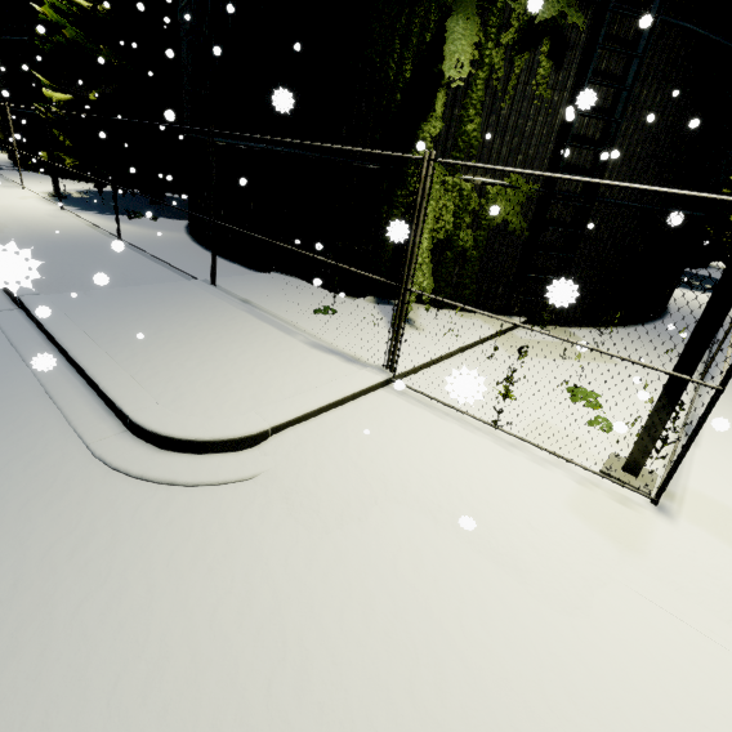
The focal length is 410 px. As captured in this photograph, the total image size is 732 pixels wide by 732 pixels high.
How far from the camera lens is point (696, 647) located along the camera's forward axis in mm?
3231

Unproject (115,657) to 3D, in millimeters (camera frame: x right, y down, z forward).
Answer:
(-1577, 1838, 2605)

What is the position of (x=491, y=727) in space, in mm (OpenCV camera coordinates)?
(774, 2229, 2563)

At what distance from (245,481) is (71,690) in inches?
76.0

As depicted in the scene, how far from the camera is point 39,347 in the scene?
5.76 m

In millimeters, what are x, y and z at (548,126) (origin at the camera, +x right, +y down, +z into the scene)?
(3568, -4673, 8041)

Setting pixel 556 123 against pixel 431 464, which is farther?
pixel 556 123

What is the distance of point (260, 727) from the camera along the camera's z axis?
241 centimetres

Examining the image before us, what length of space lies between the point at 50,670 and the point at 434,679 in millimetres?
2382

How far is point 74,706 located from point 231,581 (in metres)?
1.06

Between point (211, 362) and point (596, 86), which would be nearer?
point (211, 362)

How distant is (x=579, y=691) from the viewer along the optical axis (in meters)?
2.82

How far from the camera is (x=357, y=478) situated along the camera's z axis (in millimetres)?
4268

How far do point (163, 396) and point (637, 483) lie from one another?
5.55 m

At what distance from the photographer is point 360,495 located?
4.11 metres

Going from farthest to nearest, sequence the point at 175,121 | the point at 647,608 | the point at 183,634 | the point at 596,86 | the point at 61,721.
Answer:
the point at 175,121
the point at 596,86
the point at 647,608
the point at 183,634
the point at 61,721

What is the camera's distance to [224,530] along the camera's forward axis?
3.58m

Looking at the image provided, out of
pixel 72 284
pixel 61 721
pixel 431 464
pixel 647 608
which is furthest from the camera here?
pixel 72 284

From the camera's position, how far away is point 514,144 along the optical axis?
26.7ft

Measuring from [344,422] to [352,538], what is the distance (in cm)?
165

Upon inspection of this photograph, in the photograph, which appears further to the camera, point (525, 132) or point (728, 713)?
point (525, 132)

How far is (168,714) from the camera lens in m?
2.39

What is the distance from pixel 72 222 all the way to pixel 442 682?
15.8m
